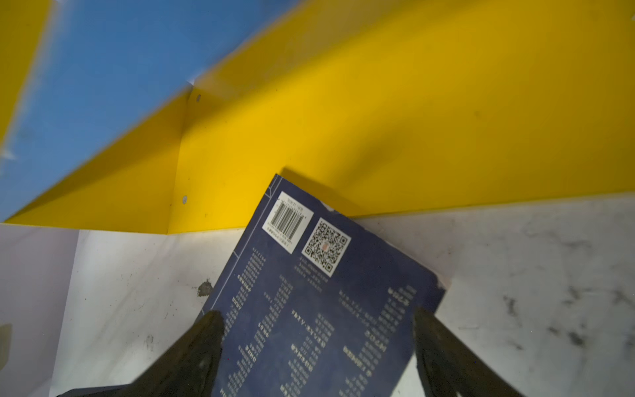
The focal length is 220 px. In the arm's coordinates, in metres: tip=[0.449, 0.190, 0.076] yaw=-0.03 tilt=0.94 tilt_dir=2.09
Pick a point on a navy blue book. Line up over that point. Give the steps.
Navy blue book: at (316, 295)
Where the gripper would land: (350, 306)
Offset right in the picture ≈ -0.021 m
Offset up in the picture ≈ 0.004 m
Picture right, in the arm's axes = (cos(yaw), sin(yaw)) = (cos(-0.03), sin(-0.03)) = (1.000, -0.030)
Picture up, in the arm's axes = (-sin(yaw), cos(yaw)) = (0.030, 1.000)
Move = offset right × picture right + offset up × picture up = -0.021 × (1.000, -0.030) + 0.004 × (0.030, 1.000) = (-0.021, 0.005) m
Goal = tip + move = (0.449, 0.190) + (-0.021, 0.005) = (0.428, 0.195) m
Distance to move = √((-0.021)² + 0.005²) = 0.022 m
Lined up already (within 0.02 m)? 0.022 ≥ 0.02, so no
